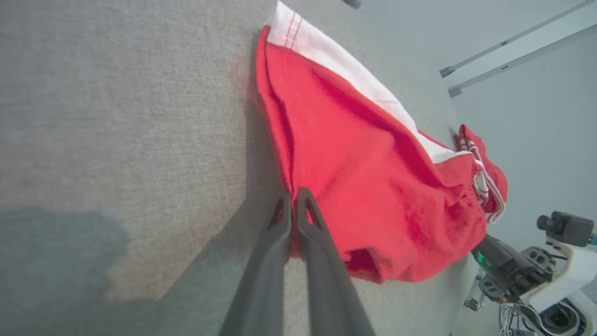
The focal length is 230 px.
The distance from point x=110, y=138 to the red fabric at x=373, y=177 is 15.9 centimetres.
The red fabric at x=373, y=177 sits 17.5 centimetres from the camera.
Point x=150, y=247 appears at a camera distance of 9.1 centimetres.
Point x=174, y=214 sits 10.0 centimetres from the camera.
